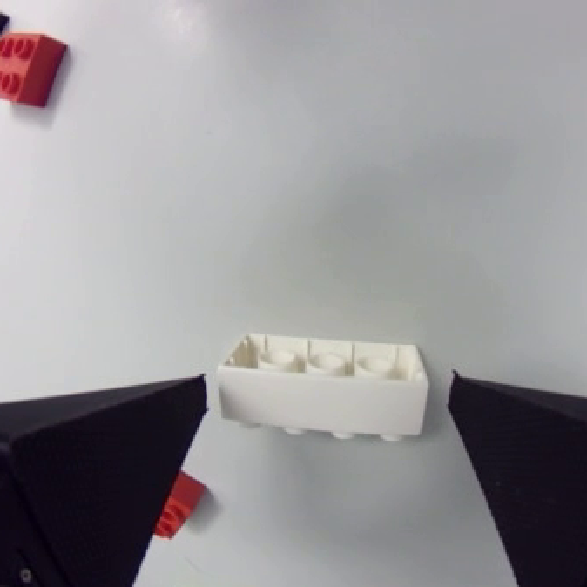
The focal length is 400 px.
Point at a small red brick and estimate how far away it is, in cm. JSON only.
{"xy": [183, 502], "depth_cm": 14.7}
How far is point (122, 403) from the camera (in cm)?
6.6
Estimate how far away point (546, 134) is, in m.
0.119
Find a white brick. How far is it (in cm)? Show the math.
Pixel: (321, 384)
Edge pixels: (216, 380), (428, 394)
Apparent size = sqrt((428 - 216)**2 + (394 - 380)**2) = 212 px
True size ~ 5.9 cm
Depth = focal length * true size / apparent size = 400 * 5.9 / 212 = 11.1 cm
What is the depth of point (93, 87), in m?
0.129
